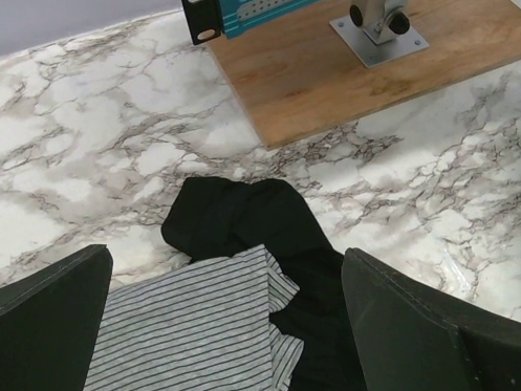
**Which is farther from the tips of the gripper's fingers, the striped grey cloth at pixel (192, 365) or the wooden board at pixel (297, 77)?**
The wooden board.

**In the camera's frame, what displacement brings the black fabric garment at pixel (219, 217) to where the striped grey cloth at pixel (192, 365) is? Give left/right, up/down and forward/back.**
Left by 2 cm, down by 12 cm and back by 7 cm.

